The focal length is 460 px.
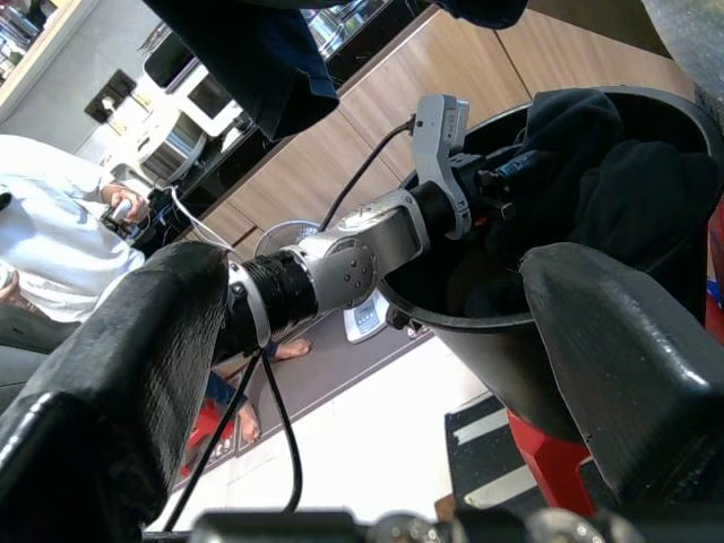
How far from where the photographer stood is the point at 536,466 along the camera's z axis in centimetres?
53.0

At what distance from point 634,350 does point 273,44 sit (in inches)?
22.31

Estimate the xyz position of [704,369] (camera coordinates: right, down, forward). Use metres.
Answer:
(0.044, 0.014, 0.057)

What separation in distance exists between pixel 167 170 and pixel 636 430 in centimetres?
166.2

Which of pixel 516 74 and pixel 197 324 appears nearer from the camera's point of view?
pixel 197 324

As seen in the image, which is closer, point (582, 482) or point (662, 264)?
point (662, 264)

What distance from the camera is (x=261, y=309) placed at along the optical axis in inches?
10.86

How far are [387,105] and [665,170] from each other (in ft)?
3.70

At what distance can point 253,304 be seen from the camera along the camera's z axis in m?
0.27

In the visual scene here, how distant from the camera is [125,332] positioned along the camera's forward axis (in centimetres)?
6.1

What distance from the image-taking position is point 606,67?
865mm

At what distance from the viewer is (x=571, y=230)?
1.157 ft

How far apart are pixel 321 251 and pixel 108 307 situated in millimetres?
245

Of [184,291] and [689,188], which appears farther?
[689,188]

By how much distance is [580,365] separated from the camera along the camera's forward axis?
0.08 m

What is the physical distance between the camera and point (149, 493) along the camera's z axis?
66mm

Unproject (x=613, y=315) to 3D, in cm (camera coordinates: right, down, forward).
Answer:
(3.9, 0.8, 6.8)
